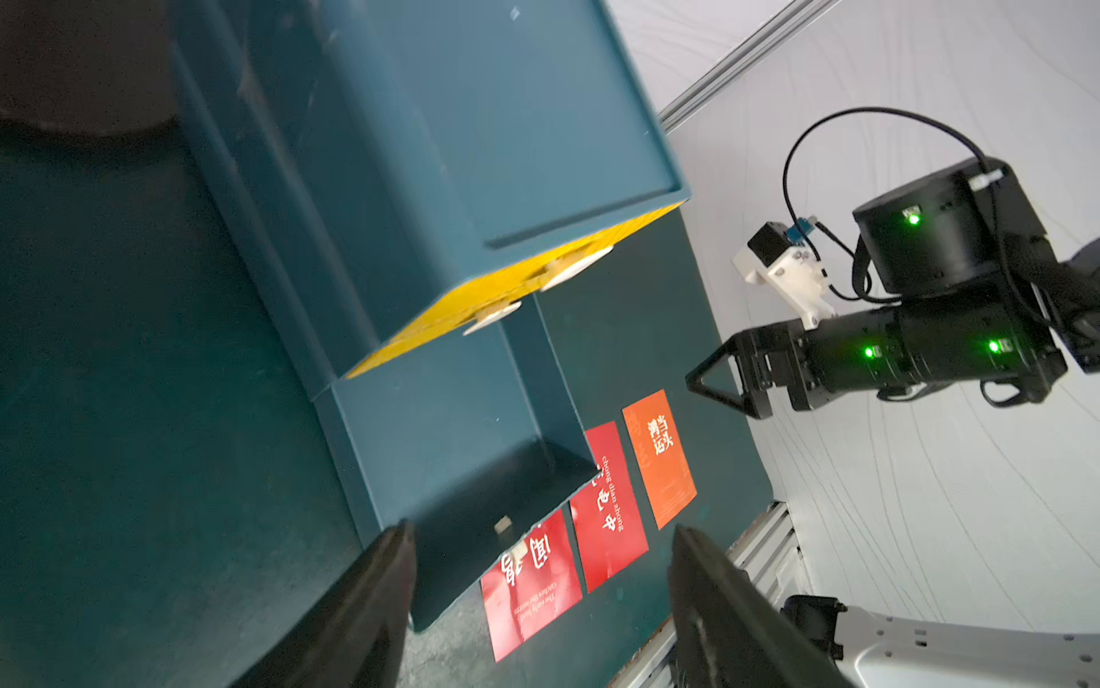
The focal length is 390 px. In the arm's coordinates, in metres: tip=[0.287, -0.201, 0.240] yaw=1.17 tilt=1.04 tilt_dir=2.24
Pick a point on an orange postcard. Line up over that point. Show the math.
Orange postcard: at (651, 426)
Where the gripper would land: (332, 520)
Error right in the picture ≈ 0.359 m
Error up in the picture ≈ 0.093 m
Picture right, in the arm's axes = (cos(yaw), sin(yaw)) = (cos(1.17), sin(1.17)) = (0.390, 0.921)
Picture up, in the arm's axes = (-sin(yaw), cos(yaw)) = (-0.921, 0.390)
Move = error right × picture right + error up × picture up = 0.359 × (0.390, 0.921) + 0.093 × (-0.921, 0.390) = (0.054, 0.367) m
Goal = tip + move = (0.287, -0.201) + (0.054, 0.367) = (0.341, 0.166) m
Distance to move = √(0.054² + 0.367²) = 0.371 m
Already lined up (within 0.02 m)? 0.371 ≥ 0.02, so no
